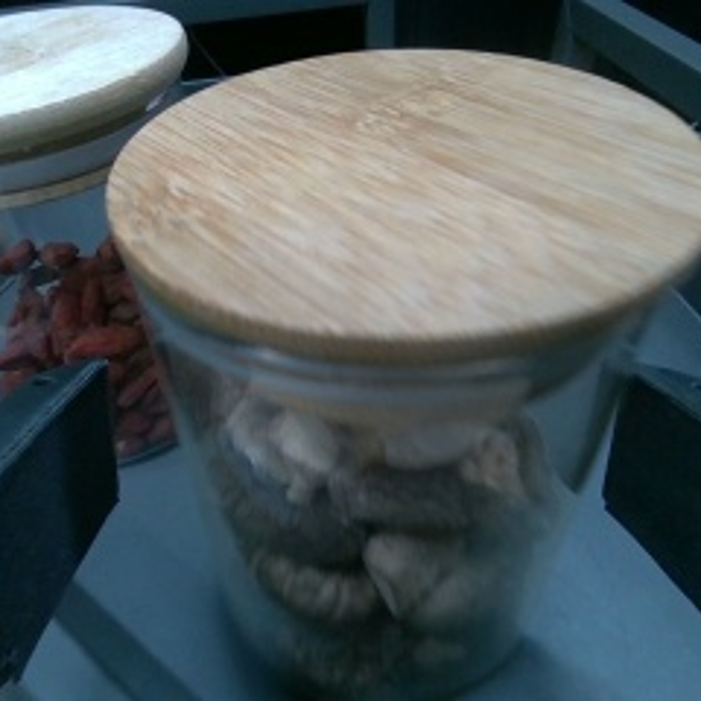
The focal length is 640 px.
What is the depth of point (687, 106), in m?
0.177
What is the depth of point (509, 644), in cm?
11.1
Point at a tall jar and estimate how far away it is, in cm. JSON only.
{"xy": [413, 223], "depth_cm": 6.3}
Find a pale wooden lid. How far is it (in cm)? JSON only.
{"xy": [16, 80], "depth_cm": 10.8}
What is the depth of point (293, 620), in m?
0.100
